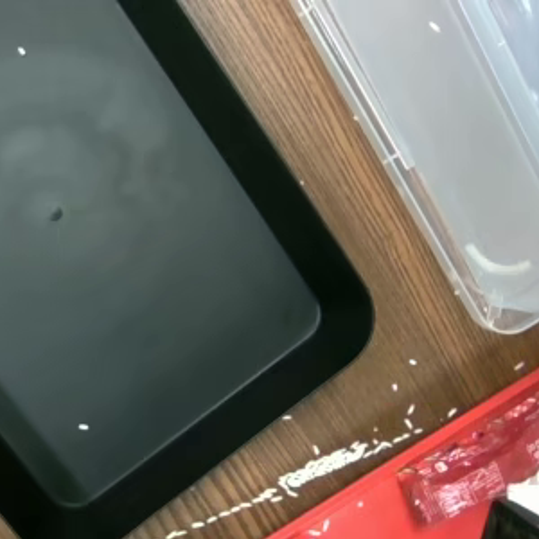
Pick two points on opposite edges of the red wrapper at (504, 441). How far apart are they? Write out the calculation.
Real span: about 3.8 cm
Endpoints: (492, 413), (521, 481)
Apparent span = sqrt((521 - 492)^2 + (481 - 413)^2) = 74 px
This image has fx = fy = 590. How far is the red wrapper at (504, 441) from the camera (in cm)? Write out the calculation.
Depth = focal length * real span / apparent span = 590 * 3.8 / 74 = 30.3 cm
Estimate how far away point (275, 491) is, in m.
0.309
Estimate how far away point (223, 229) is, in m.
0.294
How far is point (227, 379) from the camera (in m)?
0.300
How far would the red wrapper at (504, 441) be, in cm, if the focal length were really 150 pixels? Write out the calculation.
Depth = focal length * real span / apparent span = 150 * 3.8 / 74 = 7.7 cm
